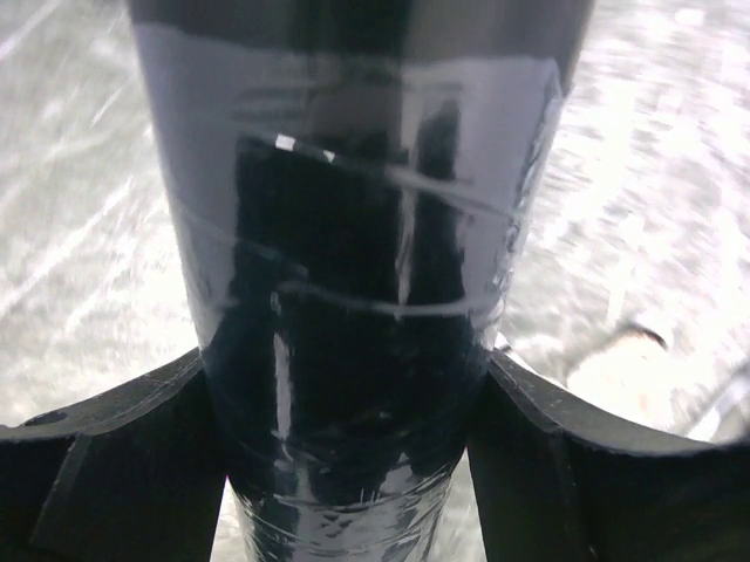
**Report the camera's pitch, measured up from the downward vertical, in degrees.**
9

